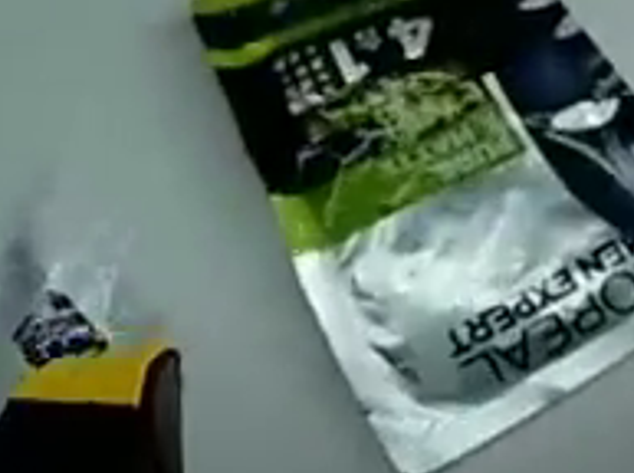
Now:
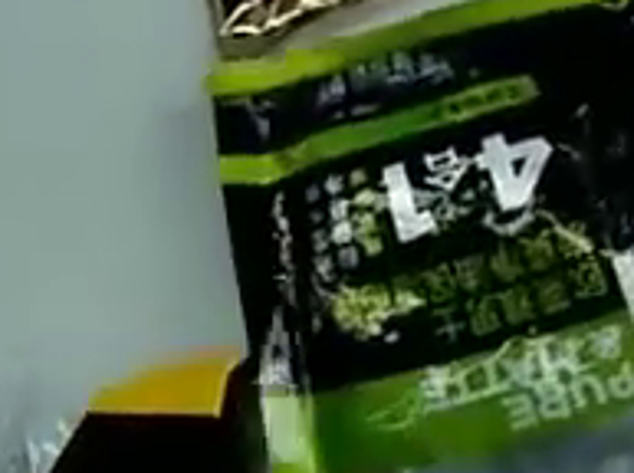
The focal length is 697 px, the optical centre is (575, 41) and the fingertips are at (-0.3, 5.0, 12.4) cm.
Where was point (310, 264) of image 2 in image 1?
[288, 107]
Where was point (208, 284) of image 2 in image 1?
[208, 140]
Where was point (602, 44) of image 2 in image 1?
out of view
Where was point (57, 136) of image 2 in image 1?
[51, 43]
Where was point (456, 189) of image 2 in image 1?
[379, 49]
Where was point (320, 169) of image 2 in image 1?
[284, 48]
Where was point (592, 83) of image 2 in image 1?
out of view
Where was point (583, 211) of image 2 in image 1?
[459, 54]
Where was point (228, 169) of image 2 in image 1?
[217, 58]
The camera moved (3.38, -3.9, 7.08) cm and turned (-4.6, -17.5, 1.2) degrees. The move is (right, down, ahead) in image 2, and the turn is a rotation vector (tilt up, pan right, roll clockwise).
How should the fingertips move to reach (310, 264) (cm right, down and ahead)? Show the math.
In image 1: (288, 107)
Lens distortion: noticeable, but triangulation still works here
Without the rotation = (288, 107) rotated by (4.6, 17.5, -1.2) degrees = (517, 51)
Parallax in y = 51 - 264 = -213 px
Pixels from centre = 51 - 41 = 10 px
Depth = (focal length * move down - pixels from centre * move ahead) / parallax = (697 * (-3.9) - 10 * 7.08) / (-213) = (-2718.3 - 70.8) / (-213) = -2789.1 / (-213) = 13.1 cm
Right of the camera ~ -5.5 cm
Down from the camera ~ 4.6 cm
Offset = (right, down, depth) - fingertips = (-5.5, 4.6, 13.1) - (-0.3, 5.0, 12.4) = (-5.2, -0.4, 0.7) cm
Would the fingertips close on that exact spot? no
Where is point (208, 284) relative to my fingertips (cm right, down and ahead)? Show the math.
In image 1: (208, 140)
Lens distortion: noticeable, but triangulation still works here
Without the rotation = (208, 140) rotated by (4.6, 17.5, -1.2) degrees = (452, 81)
Parallax in x = 452 - 208 = 244 px
Pixels from centre = 452 - 575 = -123 px
Depth = (focal length * move right - pixels from centre * move ahead) / parallax = (697 * 3.38 - (-123) * 7.08) / 244 = (2355.86 - (-870.84)) / 244 = 3226.7 / 244 = 13.2 cm
Right of the camera ~ -8.1 cm
Down from the camera ~ 5.4 cm
Offset = (right, down, depth) - fingertips = (-8.1, 5.4, 13.2) - (-0.3, 5.0, 12.4) = (-7.8, 0.4, 0.8) cm
Would the fingertips close on that exact spot? no
